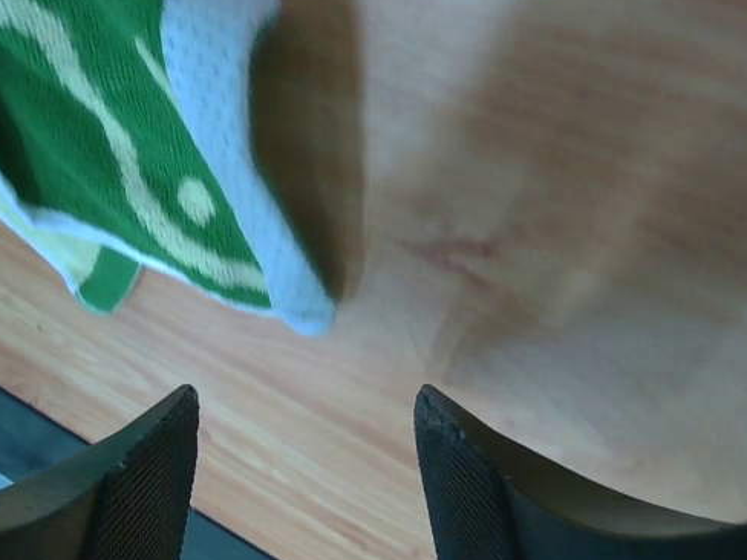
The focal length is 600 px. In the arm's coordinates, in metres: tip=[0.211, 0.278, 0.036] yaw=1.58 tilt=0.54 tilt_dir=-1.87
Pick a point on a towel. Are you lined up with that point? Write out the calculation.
Towel: at (95, 71)
Spot straight below the gripper: (348, 347)
Gap right in the image ≈ -0.059 m
Gap up in the image ≈ 0.069 m
Image right, in the arm's axes = (cos(yaw), sin(yaw)) = (cos(1.58), sin(1.58)) = (-0.009, 1.000)
Image up, in the arm's axes = (-sin(yaw), cos(yaw)) = (-1.000, -0.009)
Move = gap right × image right + gap up × image up = -0.059 × (-0.009, 1.000) + 0.069 × (-1.000, -0.009) = (-0.068, -0.060) m
New position = tip + move = (0.211, 0.278) + (-0.068, -0.060) = (0.143, 0.218) m
Length of the move = √((-0.068)² + (-0.060)²) = 0.091 m
Lined up (within 0.02 m)? 0.091 ≥ 0.02, so no
